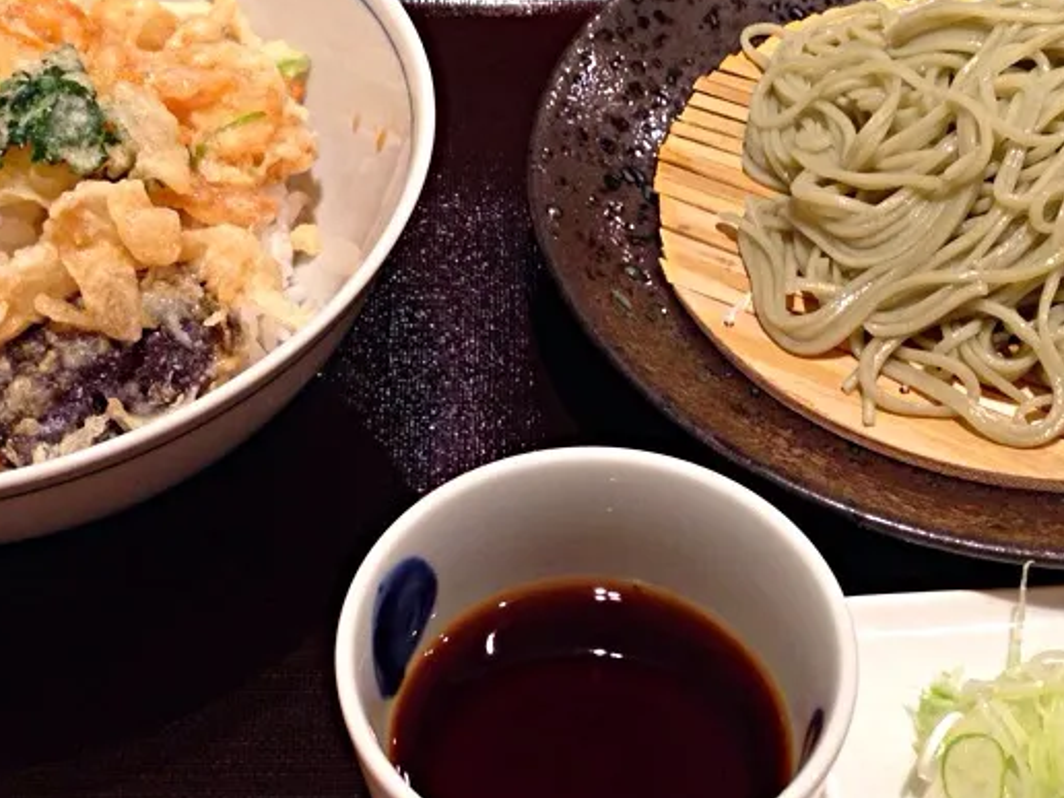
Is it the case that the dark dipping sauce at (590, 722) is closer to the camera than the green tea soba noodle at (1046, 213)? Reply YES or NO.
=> YES
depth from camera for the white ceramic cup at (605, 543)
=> about 29.3 centimeters
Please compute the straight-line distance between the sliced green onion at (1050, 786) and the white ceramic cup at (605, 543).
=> about 8.9 centimeters
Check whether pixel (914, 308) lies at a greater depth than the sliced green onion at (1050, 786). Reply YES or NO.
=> YES
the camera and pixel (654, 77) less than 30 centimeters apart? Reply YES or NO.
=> NO
